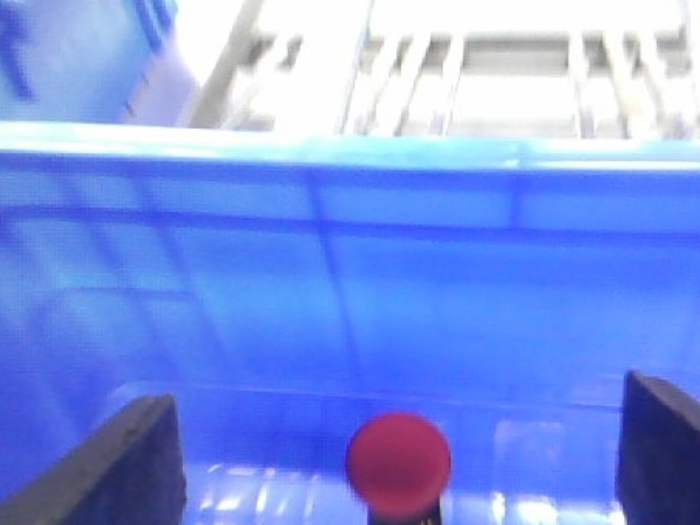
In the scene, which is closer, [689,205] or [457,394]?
[689,205]

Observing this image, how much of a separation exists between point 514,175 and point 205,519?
0.695ft

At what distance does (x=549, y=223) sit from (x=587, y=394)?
0.387 feet

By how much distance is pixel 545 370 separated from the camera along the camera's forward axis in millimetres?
332

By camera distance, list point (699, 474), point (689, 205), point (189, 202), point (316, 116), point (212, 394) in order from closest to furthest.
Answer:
1. point (699, 474)
2. point (689, 205)
3. point (189, 202)
4. point (212, 394)
5. point (316, 116)

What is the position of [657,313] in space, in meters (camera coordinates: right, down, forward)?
(0.117, 0.019, 0.288)

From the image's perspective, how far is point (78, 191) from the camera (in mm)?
285

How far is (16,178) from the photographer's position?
0.936 feet

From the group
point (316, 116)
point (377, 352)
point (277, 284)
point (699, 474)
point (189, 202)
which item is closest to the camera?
point (699, 474)

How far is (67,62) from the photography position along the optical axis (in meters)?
0.45

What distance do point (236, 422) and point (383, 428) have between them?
115 millimetres

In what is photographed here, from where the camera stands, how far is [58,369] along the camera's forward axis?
35.2cm

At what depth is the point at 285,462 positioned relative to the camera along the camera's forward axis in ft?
1.18

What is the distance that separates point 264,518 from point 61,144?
181 millimetres

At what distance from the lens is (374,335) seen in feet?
1.08

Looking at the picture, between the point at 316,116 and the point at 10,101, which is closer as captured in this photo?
the point at 10,101

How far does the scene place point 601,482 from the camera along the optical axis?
13.19 inches

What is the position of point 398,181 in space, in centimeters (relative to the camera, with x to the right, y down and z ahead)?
(1.6, -2.7, 25.2)

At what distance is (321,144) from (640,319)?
0.463 ft

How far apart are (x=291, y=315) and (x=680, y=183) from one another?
0.541 ft

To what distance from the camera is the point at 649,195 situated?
0.24 metres

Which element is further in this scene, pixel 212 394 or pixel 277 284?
pixel 212 394

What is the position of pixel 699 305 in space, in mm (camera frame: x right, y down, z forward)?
(130, 16, 280)
